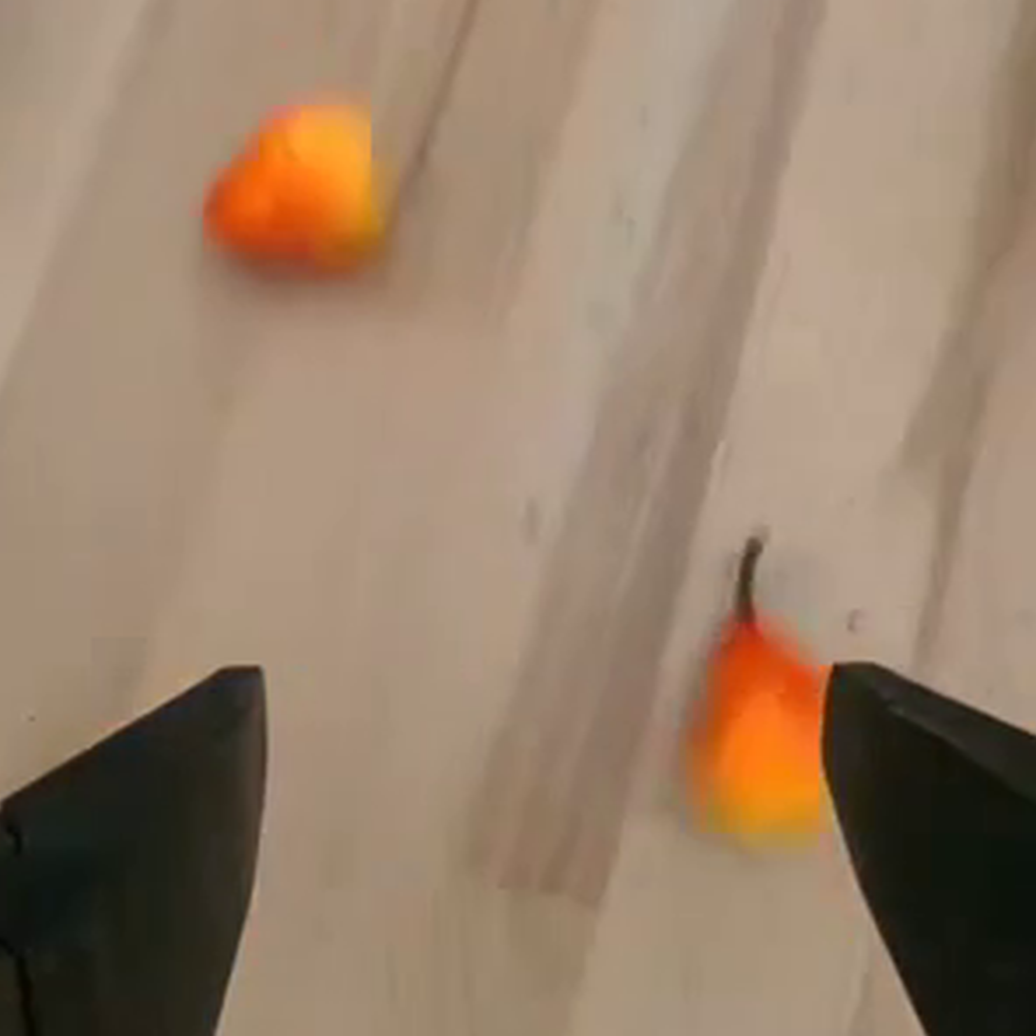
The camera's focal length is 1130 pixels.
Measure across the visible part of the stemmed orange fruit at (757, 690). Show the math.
Physical span ≈ 5.7 cm
Edges: (753, 841), (762, 536)
Span in pixels = √((762 - 753)² + (841 - 536)²) = 305 px
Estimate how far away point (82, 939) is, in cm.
6.4
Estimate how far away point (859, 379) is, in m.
0.220
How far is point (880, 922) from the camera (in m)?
0.094
